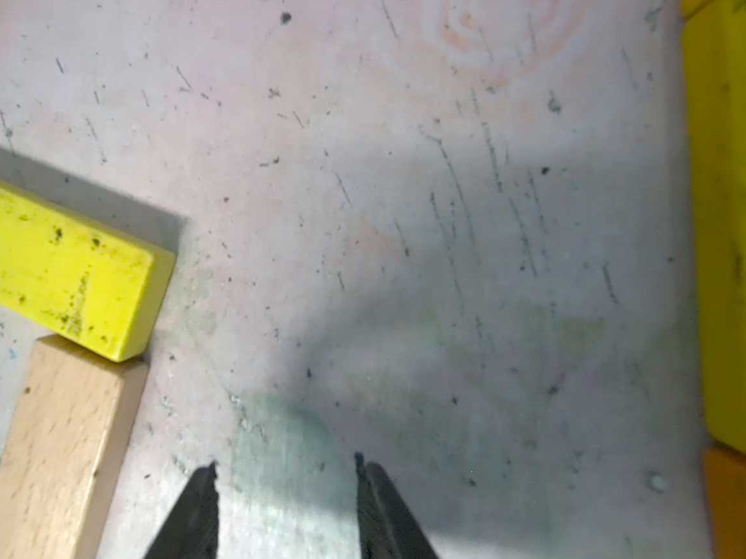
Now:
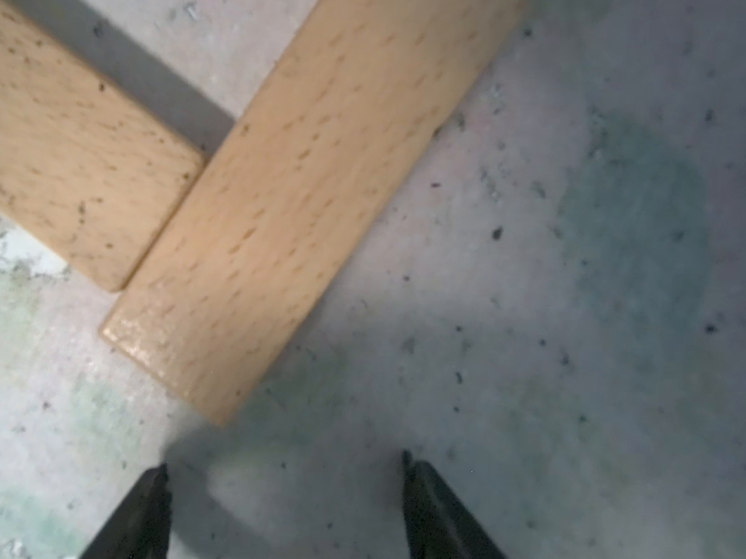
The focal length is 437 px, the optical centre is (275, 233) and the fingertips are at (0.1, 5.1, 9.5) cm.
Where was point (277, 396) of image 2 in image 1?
out of view
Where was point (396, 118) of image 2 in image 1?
[72, 470]
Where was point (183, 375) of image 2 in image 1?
out of view
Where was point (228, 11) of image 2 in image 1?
[1, 401]
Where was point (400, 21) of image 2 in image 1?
[55, 414]
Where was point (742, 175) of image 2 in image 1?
[349, 408]
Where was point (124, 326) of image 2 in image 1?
out of view
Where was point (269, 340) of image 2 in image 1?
out of view
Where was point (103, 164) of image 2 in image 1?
out of view
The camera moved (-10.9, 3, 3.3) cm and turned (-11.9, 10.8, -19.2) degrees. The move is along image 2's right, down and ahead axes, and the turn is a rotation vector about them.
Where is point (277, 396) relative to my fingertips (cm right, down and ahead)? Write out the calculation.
Same point in image 1: out of view, so can't triangulate
Depth ≈ 9.6 cm
Right of the camera ≈ 0.1 cm
Down from the camera ≈ 3.3 cm
Offset = (right, down, depth) − fingertips = (0.1, 3.3, 9.6) − (0.1, 5.1, 9.5) = (0.0, -1.8, 0.1) cm
Between the fingers? maybe
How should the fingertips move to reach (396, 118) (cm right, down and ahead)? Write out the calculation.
Same point in image 1: (72, 470)
Lens distortion: small
With the camera's turn undone = (72, 470) rotated by (11.9, -10.8, 19.2) degrees = (-76, 291)
Shift in x = -76 − 396 = -472 px
Pixels from centre = -76 − 275 = -351 px
Depth = (focal length × move right − pixels from centre × move ahead) / shift = (437 × (-10.9) − (-351) × 3.3) / (-472) = (-4763.3 − (-1158.3)) / (-472) = -3605 / (-472) = 7.6 cm
Right of the camera = (x − centre x) × depth / focal length = (396 − 275) × 7.6 / 437 = 2.1 cm
Down from the camera = (y − centre y) × depth / focal length = (118 − 233) × 7.6 / 437 = -2.0 cm
Offset = (right, down, depth) − fingertips = (2.1, -2.0, 7.6) − (0.1, 5.1, 9.5) = (2.0, -7.1, -1.9) cm
Between the fingers? no
